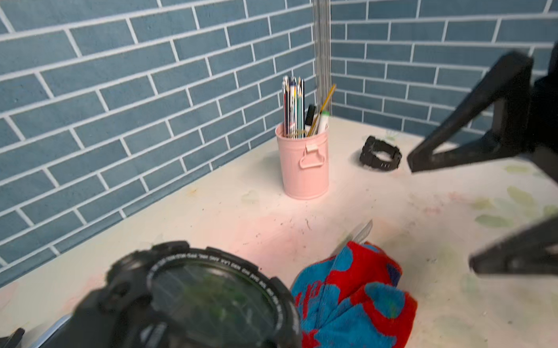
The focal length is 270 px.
What depth would a depth sensor at the camera report for the point at (x=289, y=272)?
14.2 in

Depth of the crumpled red-and-blue terry cloth at (x=353, y=320) from the viewer?
9.5 in

Which is further into the scene, the point at (x=146, y=43) or the point at (x=416, y=261)?
the point at (x=146, y=43)

What's the camera depth reading for the point at (x=306, y=117)?
18.9 in

Identify the one closer to the camera: the point at (x=29, y=311) or the point at (x=490, y=138).
the point at (x=490, y=138)

